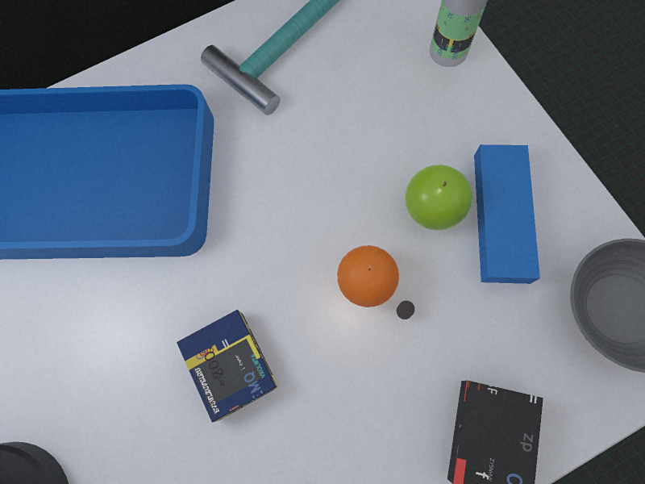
Q1. From the camera, how far is the hammer at (264, 56) (inches)? Digits only.
A1. 23.1

Q2. Give me the direct distance from the hammer at (264, 56) to the box at (226, 365). Give it in inches. Digits only.
A2. 14.3

Q3. Which sits in front relative to the camera, the box at (226, 365) or the surface at (544, 146)?
A3. box at (226, 365)

Q4. How far into the scene is the surface at (580, 380), counting from the camera (inches)? Digits only.
A4. 19.2

Q5. Distance of the cap at (405, 310) relative to the block at (505, 214) (inches)? Digits only.
A5. 5.8

Q6. Taking the cap at (405, 310) as the reference, how far behind it is the surface at (417, 38) in depth (inches)? Digits only.
A6. 4.5

Q7. what depth is the block at (505, 214) at
Give it in inches. Digits only.
A7. 20.2

